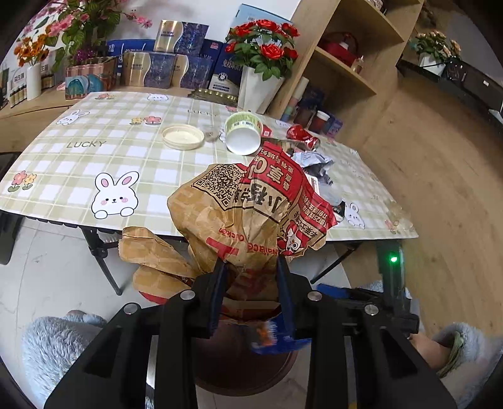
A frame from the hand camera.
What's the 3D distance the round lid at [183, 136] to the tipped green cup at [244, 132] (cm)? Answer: 13.2
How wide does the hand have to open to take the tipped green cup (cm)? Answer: 7.3
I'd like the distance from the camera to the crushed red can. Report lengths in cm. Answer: 55.9
